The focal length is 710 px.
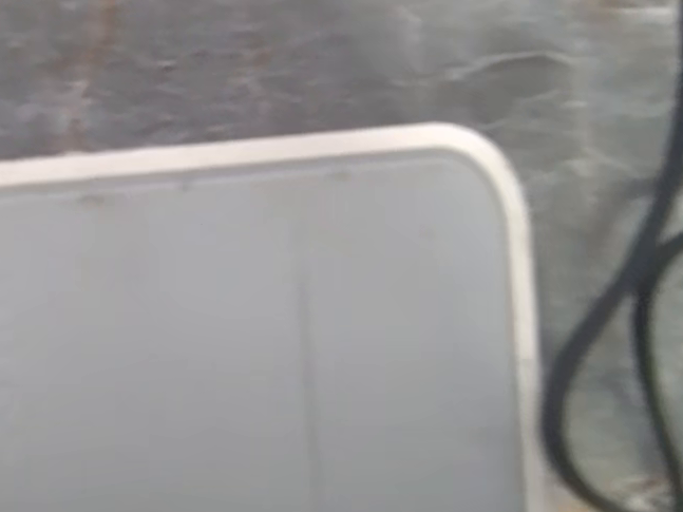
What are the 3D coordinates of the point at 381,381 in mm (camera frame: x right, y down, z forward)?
(3, 12, 81)

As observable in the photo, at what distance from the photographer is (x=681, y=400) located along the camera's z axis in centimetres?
11.8

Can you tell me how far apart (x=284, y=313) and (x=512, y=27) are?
0.05 meters

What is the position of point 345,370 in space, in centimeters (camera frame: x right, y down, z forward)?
(0.0, 1.1, 8.0)

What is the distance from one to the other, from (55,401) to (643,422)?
85mm

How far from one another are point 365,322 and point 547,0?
5.5 centimetres

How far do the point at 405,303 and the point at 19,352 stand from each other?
0.04m

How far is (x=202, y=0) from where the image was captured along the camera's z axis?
0.309ft

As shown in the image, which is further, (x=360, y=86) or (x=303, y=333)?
(x=360, y=86)

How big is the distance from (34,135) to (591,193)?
79 mm

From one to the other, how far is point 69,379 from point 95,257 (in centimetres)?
1.3

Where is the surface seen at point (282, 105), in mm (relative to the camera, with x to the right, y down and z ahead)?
(-9, -20, 98)

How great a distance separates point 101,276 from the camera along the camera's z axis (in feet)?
0.24

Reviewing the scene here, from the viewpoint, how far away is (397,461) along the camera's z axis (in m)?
0.08

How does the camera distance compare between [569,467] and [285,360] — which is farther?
[569,467]

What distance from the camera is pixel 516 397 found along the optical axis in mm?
86

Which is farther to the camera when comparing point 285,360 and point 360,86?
point 360,86

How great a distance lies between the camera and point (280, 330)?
0.255 ft

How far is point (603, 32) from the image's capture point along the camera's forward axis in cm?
10.9

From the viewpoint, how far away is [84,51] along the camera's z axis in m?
0.09

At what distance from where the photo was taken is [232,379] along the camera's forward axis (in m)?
0.08
